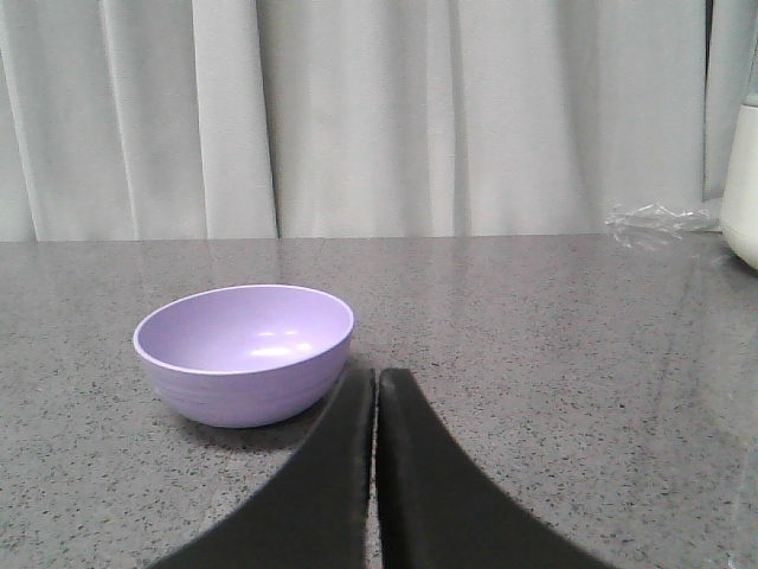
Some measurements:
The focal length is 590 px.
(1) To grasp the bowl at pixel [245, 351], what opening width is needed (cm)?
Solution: About 11.8 cm
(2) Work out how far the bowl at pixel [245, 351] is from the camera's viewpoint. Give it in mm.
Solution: About 415 mm
